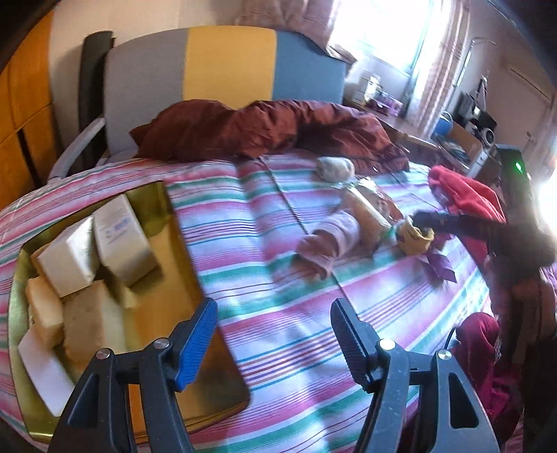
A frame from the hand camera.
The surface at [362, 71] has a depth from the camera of 33.0 in.
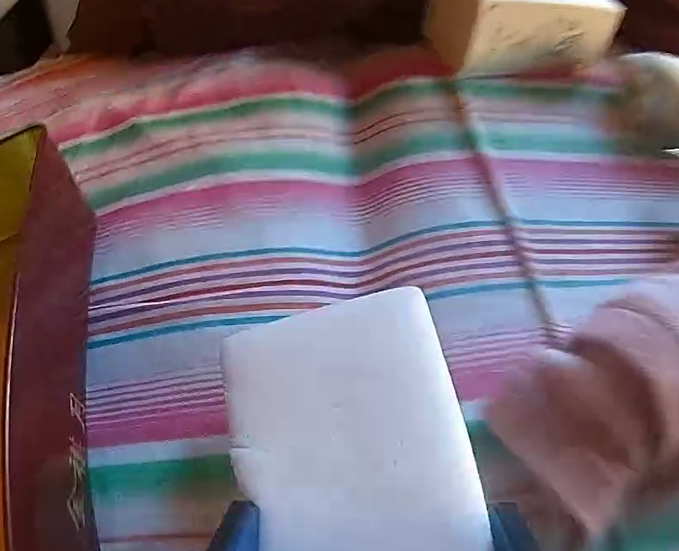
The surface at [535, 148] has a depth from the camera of 9.0 in.
